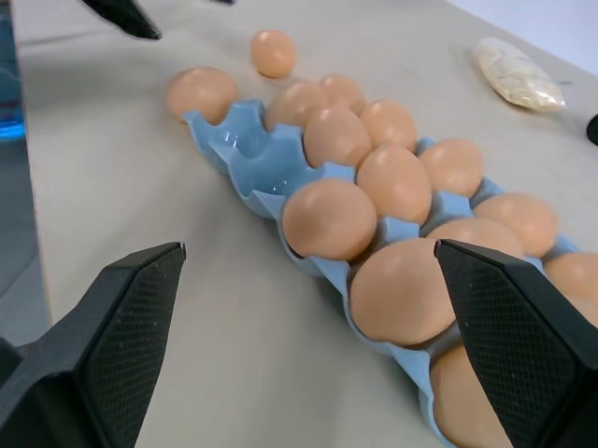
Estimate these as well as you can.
Camera-wise, the spot at pixel (407, 179) or the spot at pixel (498, 350), which is closer? Answer in a sentence.
It's the spot at pixel (498, 350).
Give the 3D distance separating the spot at pixel (166, 169) and the spot at pixel (186, 102). Answer in a sentence.
That's roughly 2.1in.
How much farther away does the spot at pixel (186, 102) sit than the spot at pixel (113, 423)? Tell me briefly.
About 7.5in further away.
How far would I have to move to get from the spot at pixel (407, 179) to the spot at pixel (113, 423) in a straight line? Tell me briefly.
Close to 7.0in.
How far away from the viewer does the spot at pixel (243, 240) sit? Tell me briefly.
Estimated at 8.4in.
Say how far the spot at pixel (455, 196) is from the spot at pixel (243, 240). Tell me briefly.
Close to 4.9in.
Are the camera and the spot at pixel (166, 169) separated by more than 5in? Answer yes or no.
yes
Distance of the spot at pixel (455, 196) from camera < 10in? Answer yes or no.
yes
